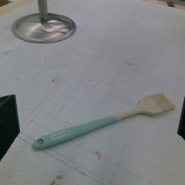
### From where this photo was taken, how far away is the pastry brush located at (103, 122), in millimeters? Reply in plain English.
The z-distance from the camera to the pastry brush located at (103, 122) is 222 millimeters.

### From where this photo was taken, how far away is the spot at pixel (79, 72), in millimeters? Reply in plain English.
The z-distance from the camera to the spot at pixel (79, 72) is 289 millimeters.

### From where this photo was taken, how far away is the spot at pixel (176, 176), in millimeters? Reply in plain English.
The z-distance from the camera to the spot at pixel (176, 176) is 187 millimeters.

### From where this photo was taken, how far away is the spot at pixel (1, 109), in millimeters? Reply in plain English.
The z-distance from the camera to the spot at pixel (1, 109) is 77 millimeters.

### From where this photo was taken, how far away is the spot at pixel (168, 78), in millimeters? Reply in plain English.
The z-distance from the camera to the spot at pixel (168, 78) is 304 millimeters.

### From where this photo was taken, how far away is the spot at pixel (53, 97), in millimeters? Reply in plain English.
The z-distance from the camera to the spot at pixel (53, 97) is 244 millimeters.

